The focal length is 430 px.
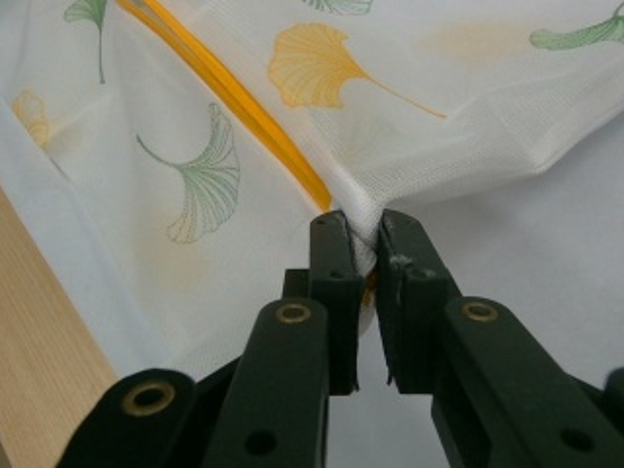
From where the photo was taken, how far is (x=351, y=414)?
144 millimetres

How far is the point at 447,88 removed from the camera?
174 mm

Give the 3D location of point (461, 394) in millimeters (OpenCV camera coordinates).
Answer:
(24, 25, 66)

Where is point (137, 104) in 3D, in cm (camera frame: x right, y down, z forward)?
(-8.8, -6.6, 22.0)

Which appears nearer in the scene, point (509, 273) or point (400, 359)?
point (400, 359)

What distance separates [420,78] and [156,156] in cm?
12.7

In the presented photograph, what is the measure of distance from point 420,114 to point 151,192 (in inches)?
4.97

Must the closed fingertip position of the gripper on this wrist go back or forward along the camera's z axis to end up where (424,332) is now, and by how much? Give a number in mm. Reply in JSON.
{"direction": "back", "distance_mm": 36}

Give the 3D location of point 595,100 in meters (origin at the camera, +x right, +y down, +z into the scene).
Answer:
(0.108, -0.051, 0.155)

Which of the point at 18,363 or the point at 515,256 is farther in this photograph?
the point at 18,363

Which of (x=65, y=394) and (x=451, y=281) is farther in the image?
(x=65, y=394)

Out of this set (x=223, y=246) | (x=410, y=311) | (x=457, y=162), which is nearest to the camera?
(x=410, y=311)

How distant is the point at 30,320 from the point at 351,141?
18.5cm

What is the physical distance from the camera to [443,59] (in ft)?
0.596

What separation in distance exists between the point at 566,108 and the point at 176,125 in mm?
169

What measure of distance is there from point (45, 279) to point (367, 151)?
18.2cm

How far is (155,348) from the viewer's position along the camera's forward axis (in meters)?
0.176

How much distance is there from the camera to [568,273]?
13.9 centimetres

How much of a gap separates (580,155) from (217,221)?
147mm

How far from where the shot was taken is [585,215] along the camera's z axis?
144 millimetres

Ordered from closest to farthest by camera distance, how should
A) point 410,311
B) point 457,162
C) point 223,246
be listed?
point 410,311, point 457,162, point 223,246

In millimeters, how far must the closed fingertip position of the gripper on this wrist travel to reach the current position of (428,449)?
71

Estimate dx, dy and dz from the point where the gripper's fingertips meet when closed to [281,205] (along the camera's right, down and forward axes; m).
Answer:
(-0.028, -0.018, 0.066)

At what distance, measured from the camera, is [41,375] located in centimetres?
20.3

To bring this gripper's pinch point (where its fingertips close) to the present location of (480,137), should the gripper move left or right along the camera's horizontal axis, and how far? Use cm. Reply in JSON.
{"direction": "right", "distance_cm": 4.5}

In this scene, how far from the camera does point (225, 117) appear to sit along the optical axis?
192 millimetres

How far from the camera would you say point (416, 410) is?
0.138m
